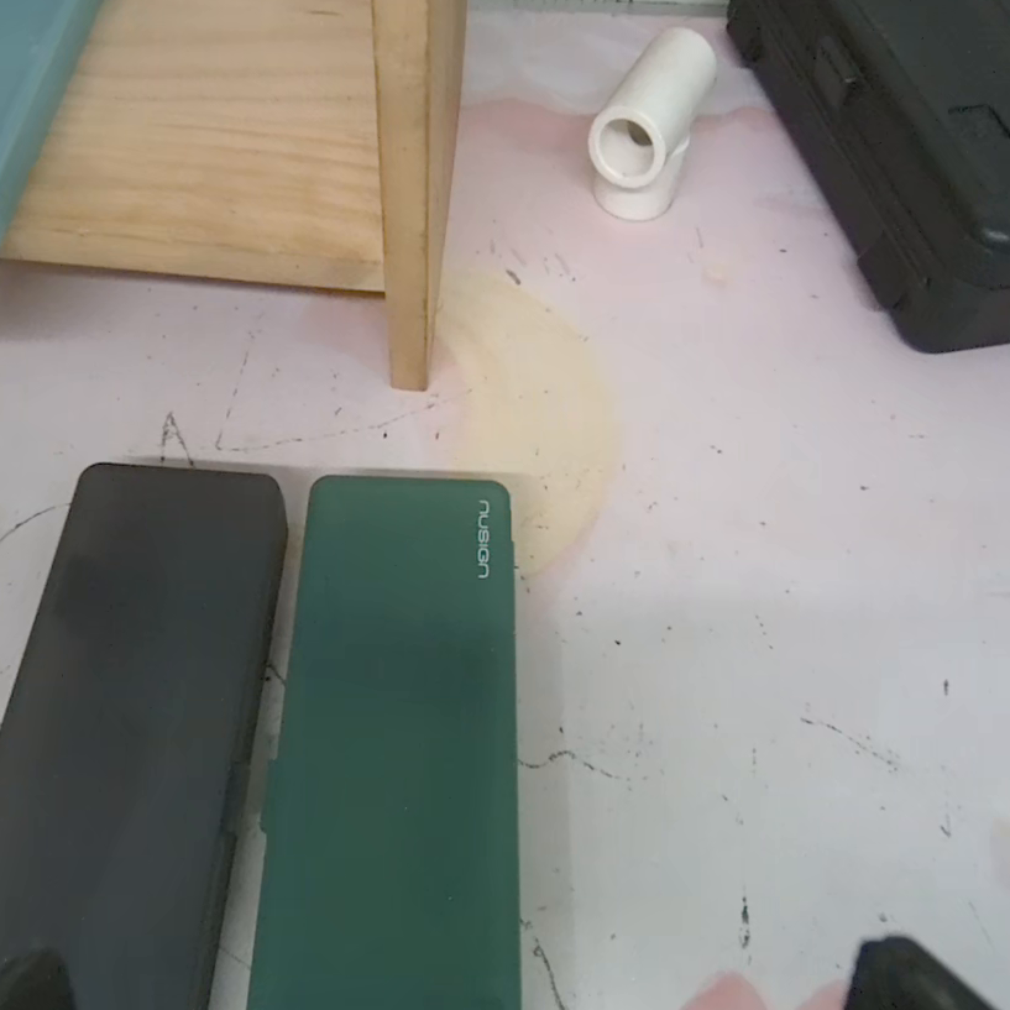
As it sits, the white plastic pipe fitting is 58 millimeters tall.
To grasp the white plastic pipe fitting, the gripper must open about 37 millimeters.
